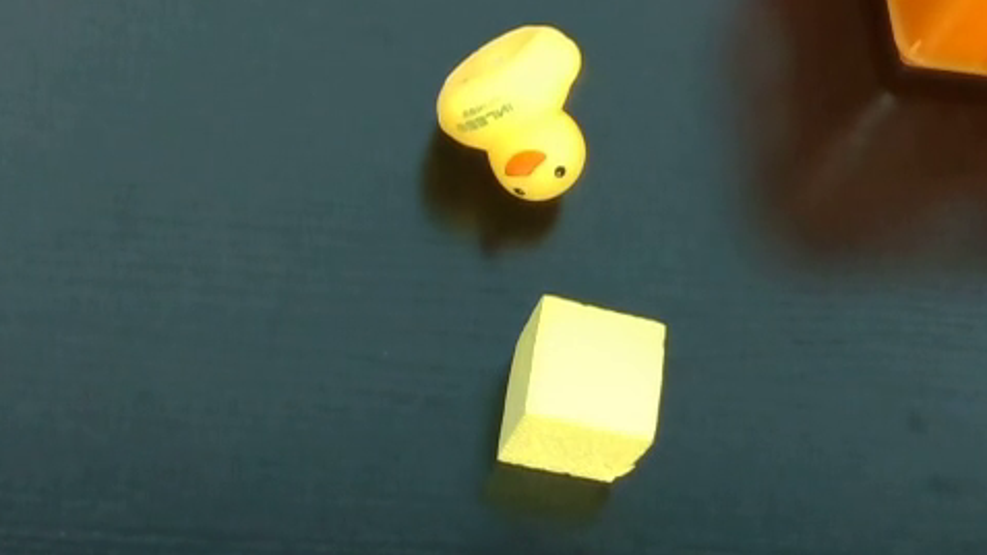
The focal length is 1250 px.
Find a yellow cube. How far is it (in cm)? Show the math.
Position in the image: (586, 373)
Edges: (568, 473), (601, 308)
Size in the image = √((601 - 568)² + (473 - 308)²) = 168 px
True size ≈ 4.8 cm
Depth = focal length × true size / size in the image = 1250 × 4.8 / 168 = 35.7 cm
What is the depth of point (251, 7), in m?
0.41
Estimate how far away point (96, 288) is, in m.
0.34
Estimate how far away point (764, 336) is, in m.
0.41
